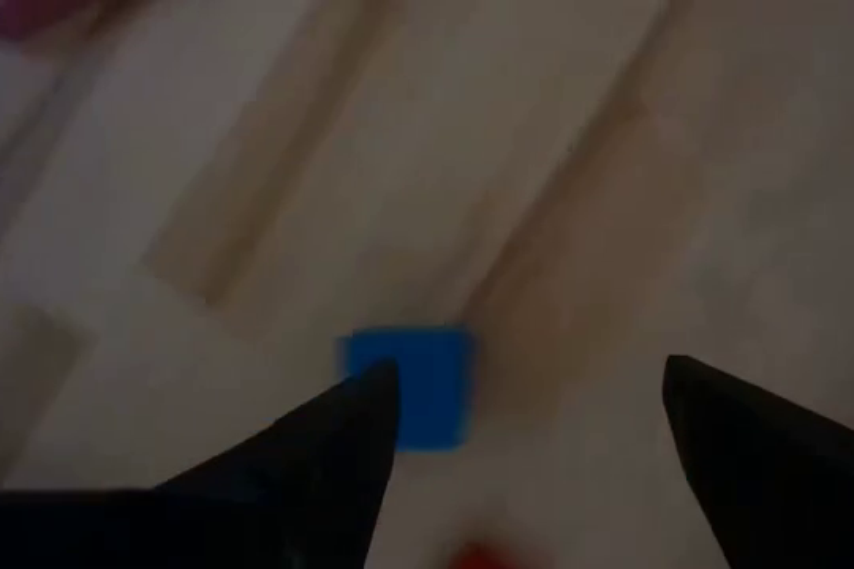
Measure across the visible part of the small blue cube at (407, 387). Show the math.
True span ≈ 3.3 cm
Edges: (407, 327), (407, 449)
Apparent span = 449 - 327 = 122 px
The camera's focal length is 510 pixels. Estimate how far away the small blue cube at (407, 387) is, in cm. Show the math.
Depth = focal length × true span / apparent span = 510 × 3.3 / 122 = 13.8 cm
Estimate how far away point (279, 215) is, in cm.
16.1
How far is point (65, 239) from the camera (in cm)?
16.4
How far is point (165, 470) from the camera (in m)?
0.166
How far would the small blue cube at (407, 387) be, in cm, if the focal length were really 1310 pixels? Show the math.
Depth = focal length × true span / apparent span = 1310 × 3.3 / 122 = 35.4 cm
